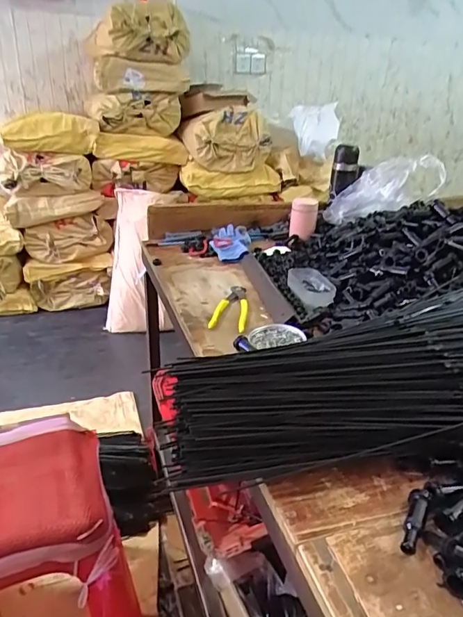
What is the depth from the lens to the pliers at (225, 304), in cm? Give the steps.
Edges: (239, 286), (239, 332)
Physical span across the line of sight ≈ 8.5 cm
Span in the image = 332 − 286 = 46 px
Focal length ≈ 480 px
Distance = focal length × physical span ÷ span in the image = 480 × 8.5 ÷ 46 = 88.7 cm
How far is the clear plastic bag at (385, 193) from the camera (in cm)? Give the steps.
Edges: (322, 214), (446, 176)
Physical span across the line of sight ≈ 31.0 cm
Span in the image = √((446 − 322)² + (214 − 176)²) = 130 px
Distance = focal length × physical span ÷ span in the image = 480 × 31.0 ÷ 130 = 114.5 cm
